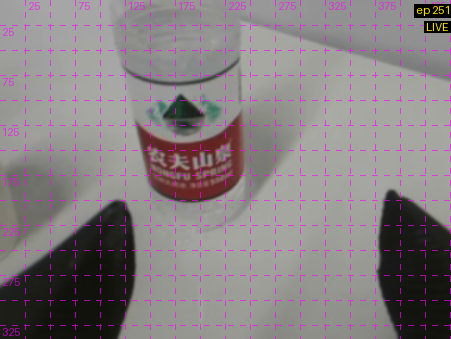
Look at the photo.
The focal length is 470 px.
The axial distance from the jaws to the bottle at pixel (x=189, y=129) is 12.8 cm.
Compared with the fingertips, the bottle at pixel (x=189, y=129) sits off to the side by 3.4 cm left.
